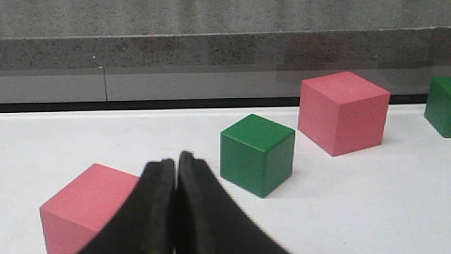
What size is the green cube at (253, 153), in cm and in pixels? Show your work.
Real size ≈ 7.2 cm
Edges: (220, 141), (292, 168)
Size in pixels = sqrt((292 - 220)^2 + (168 - 141)^2) = 77 px
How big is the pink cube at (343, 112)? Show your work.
Real size ≈ 8.7 cm
Edges: (341, 153), (346, 72)
Size in pixels = sqrt((346 - 341)^2 + (153 - 72)^2) = 81 px
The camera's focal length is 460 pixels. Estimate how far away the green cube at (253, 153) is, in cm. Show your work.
Distance from the camera = focal length * real size / size in pixels = 460 * 7.2 / 77 = 43.0 cm
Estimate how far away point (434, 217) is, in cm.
37.8
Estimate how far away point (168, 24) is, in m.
0.553
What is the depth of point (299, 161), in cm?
45.6
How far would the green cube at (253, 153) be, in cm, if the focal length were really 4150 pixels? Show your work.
Distance from the camera = focal length * real size / size in pixels = 4150 * 7.2 / 77 = 388.1 cm
